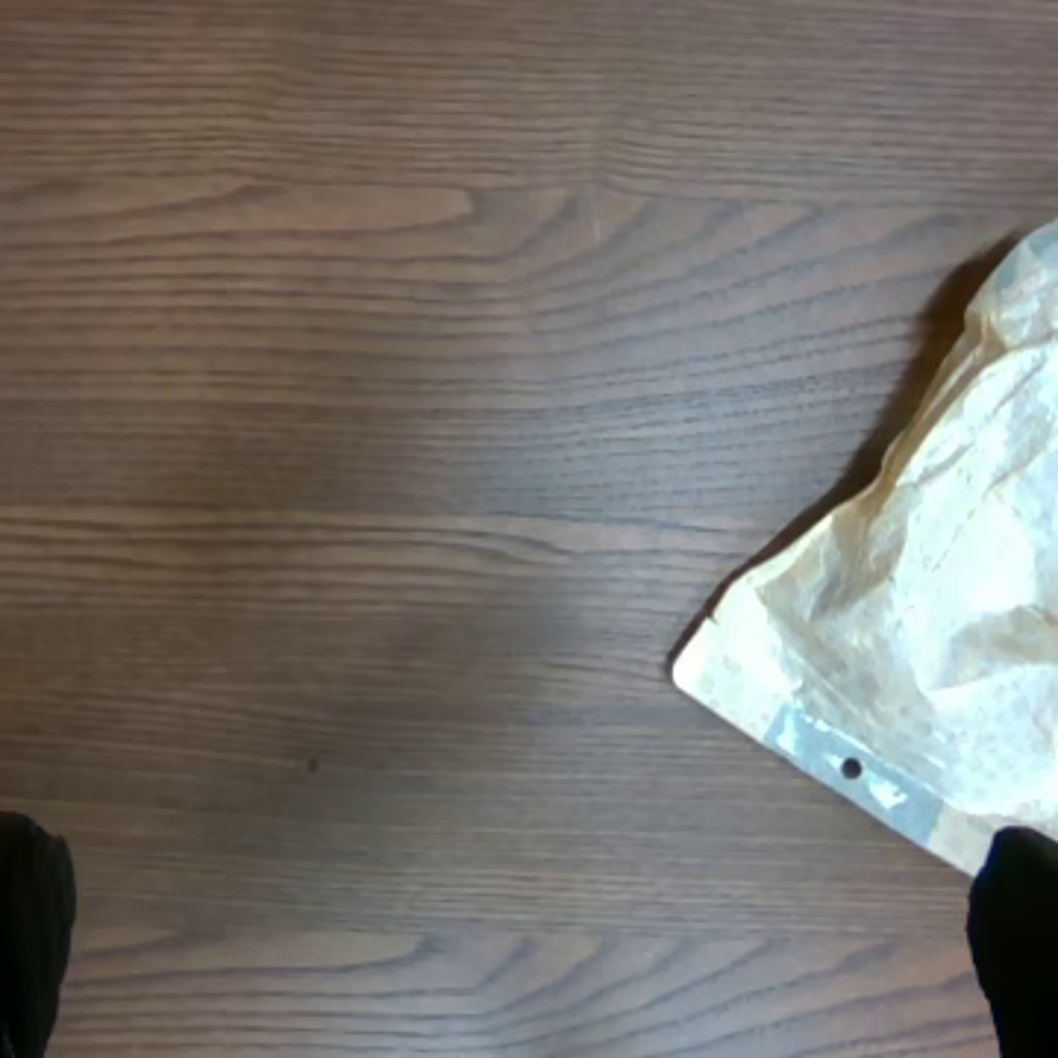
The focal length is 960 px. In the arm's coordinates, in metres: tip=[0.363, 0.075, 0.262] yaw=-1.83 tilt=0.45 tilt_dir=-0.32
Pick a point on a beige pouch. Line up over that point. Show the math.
Beige pouch: at (909, 650)
Spot straight below the gripper: (488, 615)
Offset right in the picture: about 0.146 m
Offset up in the picture: about -0.009 m
Picture right, in the arm's axes = (cos(yaw), sin(yaw)) = (cos(-1.83), sin(-1.83)) = (-0.256, -0.967)
Picture up, in the arm's axes = (-sin(yaw), cos(yaw)) = (0.967, -0.256)
Move = offset right * picture right + offset up * picture up = 0.146 * (-0.256, -0.967) + (-0.009) * (0.967, -0.256) = (-0.046, -0.139) m
Target = tip + move = (0.363, 0.075) + (-0.046, -0.139) = (0.317, -0.064) m
Distance to move = sqrt((-0.046)^2 + (-0.139)^2) = 0.146 m
Already lined up (within 0.02 m)? 0.146 >= 0.02, so no
